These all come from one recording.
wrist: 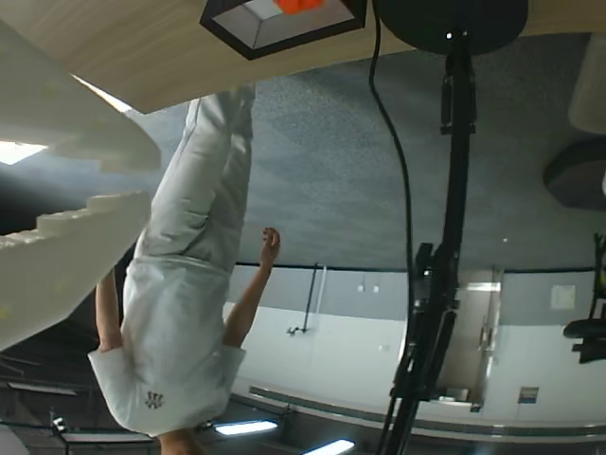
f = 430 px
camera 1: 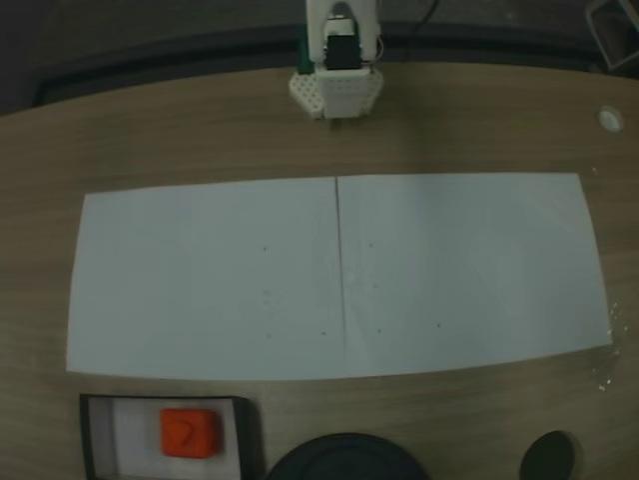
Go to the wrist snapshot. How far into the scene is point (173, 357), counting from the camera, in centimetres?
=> 71.3
